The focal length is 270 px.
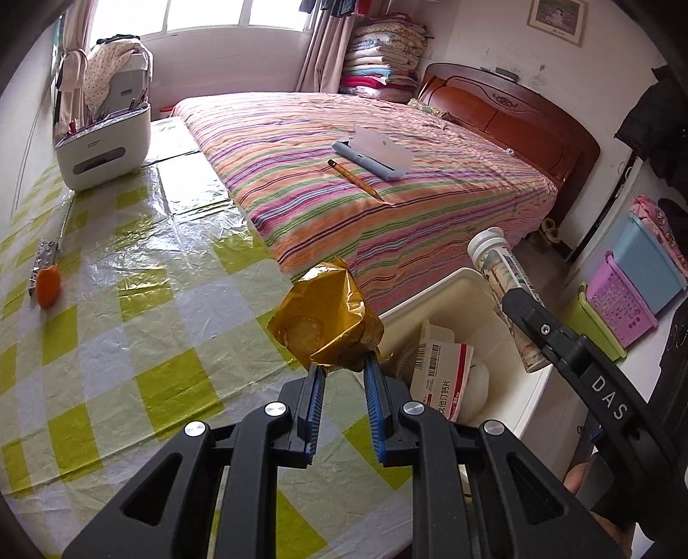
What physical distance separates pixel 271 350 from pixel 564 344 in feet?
0.62

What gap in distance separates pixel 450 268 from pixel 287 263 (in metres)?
0.52

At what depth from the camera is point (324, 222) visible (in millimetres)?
328

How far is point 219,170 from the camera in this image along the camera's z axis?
1.361 feet

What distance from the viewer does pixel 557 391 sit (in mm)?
789

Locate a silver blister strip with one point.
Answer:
(44, 257)

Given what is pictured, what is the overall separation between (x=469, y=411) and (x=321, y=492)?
23.5cm

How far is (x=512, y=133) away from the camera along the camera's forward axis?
144.6cm

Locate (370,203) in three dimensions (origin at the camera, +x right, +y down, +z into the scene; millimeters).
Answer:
(37, -128, 364)

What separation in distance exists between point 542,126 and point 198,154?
2.19 metres

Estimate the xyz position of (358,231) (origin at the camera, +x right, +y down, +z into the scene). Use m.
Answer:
(0.019, -0.081, 0.347)

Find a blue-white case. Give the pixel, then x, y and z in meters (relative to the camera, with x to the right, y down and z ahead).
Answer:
(371, 156), at (0.053, -0.261, 0.461)

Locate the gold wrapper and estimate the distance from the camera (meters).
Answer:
(326,320), 0.130 meters

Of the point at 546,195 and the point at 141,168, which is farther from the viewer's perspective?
the point at 546,195

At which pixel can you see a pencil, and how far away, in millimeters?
[354,181], 401 millimeters

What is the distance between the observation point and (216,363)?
0.567ft

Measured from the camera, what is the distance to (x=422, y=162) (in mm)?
566

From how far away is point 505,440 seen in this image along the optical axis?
0.189 feet

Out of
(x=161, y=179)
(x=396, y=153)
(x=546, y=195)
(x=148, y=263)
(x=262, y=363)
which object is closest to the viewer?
(x=262, y=363)

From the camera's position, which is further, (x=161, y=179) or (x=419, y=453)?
(x=161, y=179)

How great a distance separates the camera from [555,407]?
735 millimetres
